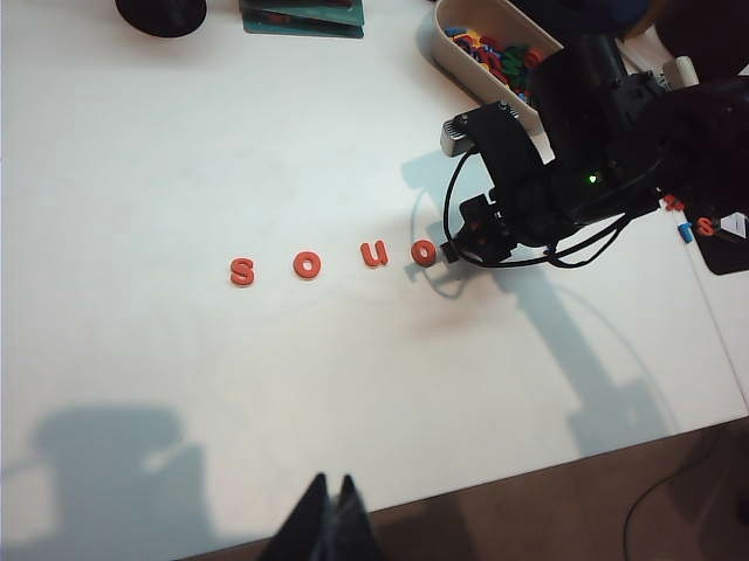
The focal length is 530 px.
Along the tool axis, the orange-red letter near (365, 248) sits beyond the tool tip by 0.391m.
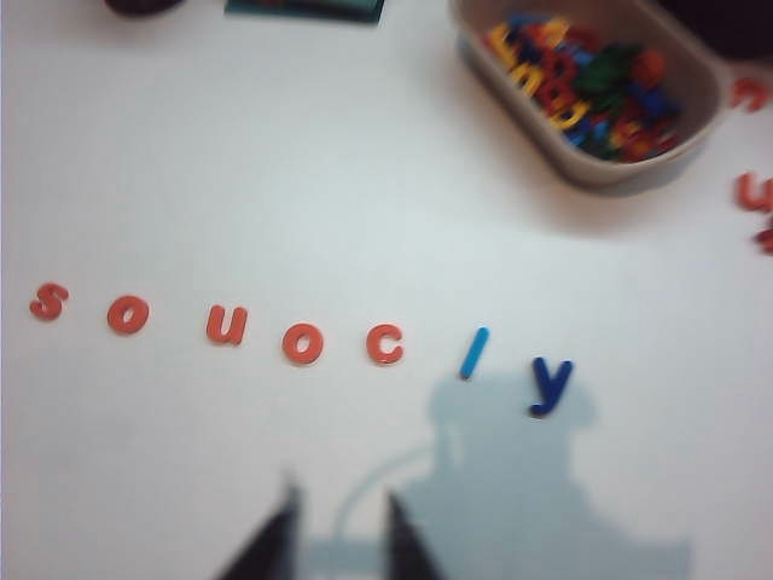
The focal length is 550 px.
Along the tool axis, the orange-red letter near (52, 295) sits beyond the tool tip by 0.239m.
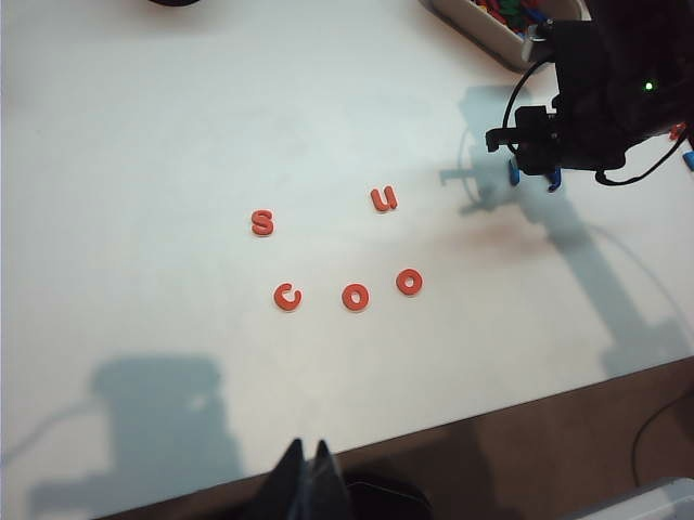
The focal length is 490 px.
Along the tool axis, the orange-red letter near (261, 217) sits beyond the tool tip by 0.355m.
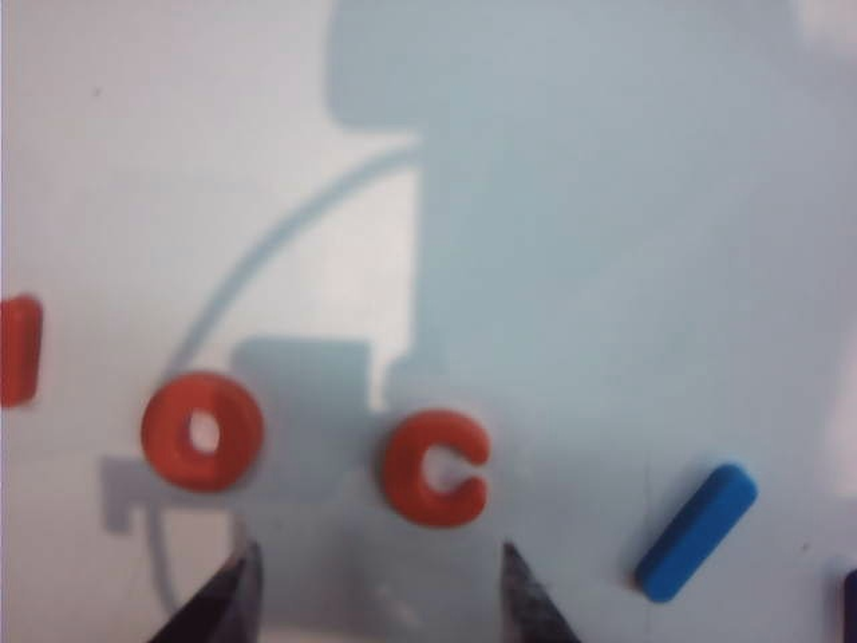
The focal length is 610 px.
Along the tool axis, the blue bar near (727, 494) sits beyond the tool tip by 0.024m.
